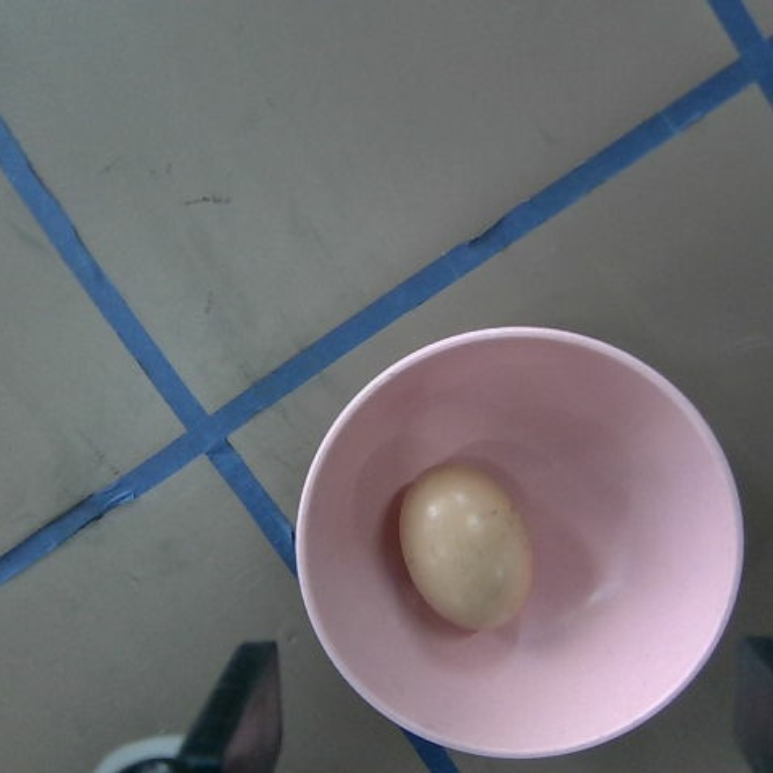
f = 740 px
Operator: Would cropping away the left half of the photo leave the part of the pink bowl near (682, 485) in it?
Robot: Yes
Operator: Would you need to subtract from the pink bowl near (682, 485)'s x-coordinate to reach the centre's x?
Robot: Yes
